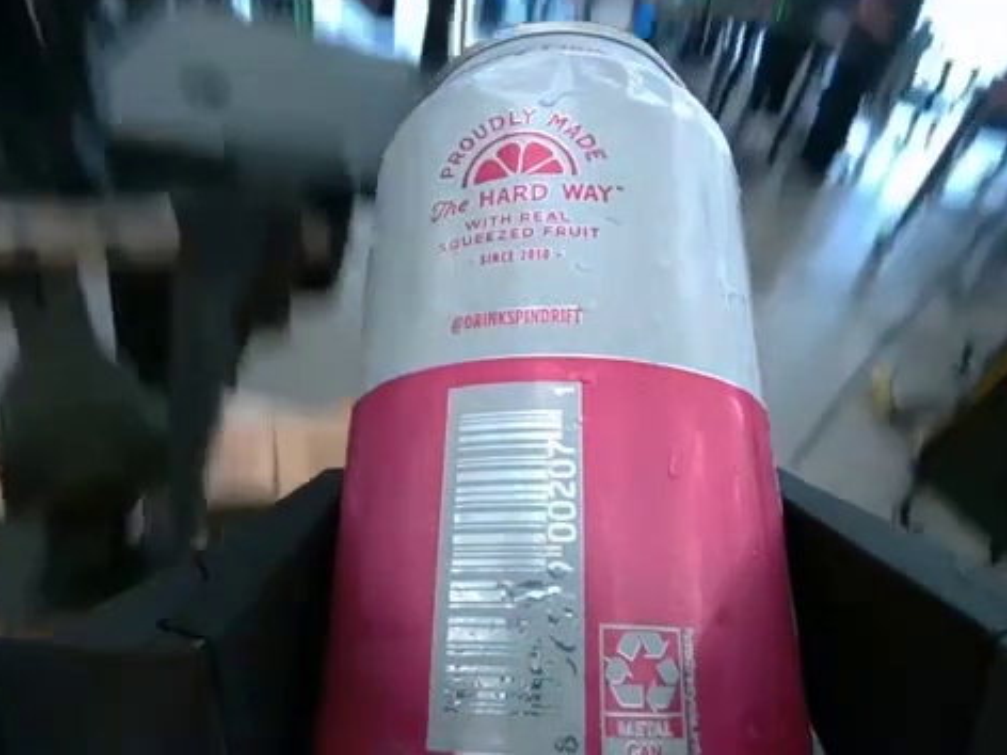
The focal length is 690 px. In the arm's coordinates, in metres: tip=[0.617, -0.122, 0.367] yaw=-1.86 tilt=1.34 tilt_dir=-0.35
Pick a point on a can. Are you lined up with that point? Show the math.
Can: pixel (562, 598)
Spot straight below the gripper: (558, 491)
Error right in the picture ≈ -0.007 m
Error up in the picture ≈ -0.035 m
Picture right, in the arm's axes = (cos(yaw), sin(yaw)) = (cos(-1.86), sin(-1.86)) = (-0.285, -0.958)
Picture up, in the arm's axes = (-sin(yaw), cos(yaw)) = (0.958, -0.285)
Move = error right × picture right + error up × picture up = -0.007 × (-0.285, -0.958) + (-0.035) × (0.958, -0.285) = (-0.032, 0.017) m
Target = tip + move = (0.617, -0.122) + (-0.032, 0.017) = (0.585, -0.105) m
Distance to move = √((-0.032)² + 0.017²) = 0.036 m
Lined up (within 0.02 m)? 0.036 ≥ 0.02, so no
